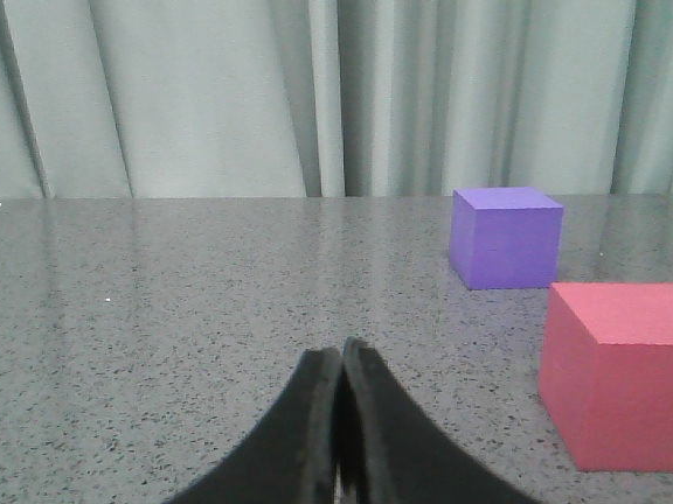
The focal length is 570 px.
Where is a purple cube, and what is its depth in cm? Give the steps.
Pixel: (505, 238)
Edges: (450, 238), (559, 238)
Span in pixels = 559 − 450 = 109 px
True span ≈ 8.2 cm
Distance = focal length × true span / span in pixels = 570 × 8.2 / 109 = 42.9 cm
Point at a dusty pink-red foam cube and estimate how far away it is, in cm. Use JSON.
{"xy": [624, 382], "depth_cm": 21.9}
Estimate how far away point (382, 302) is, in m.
0.39
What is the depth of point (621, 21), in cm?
59.4
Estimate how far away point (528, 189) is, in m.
0.44
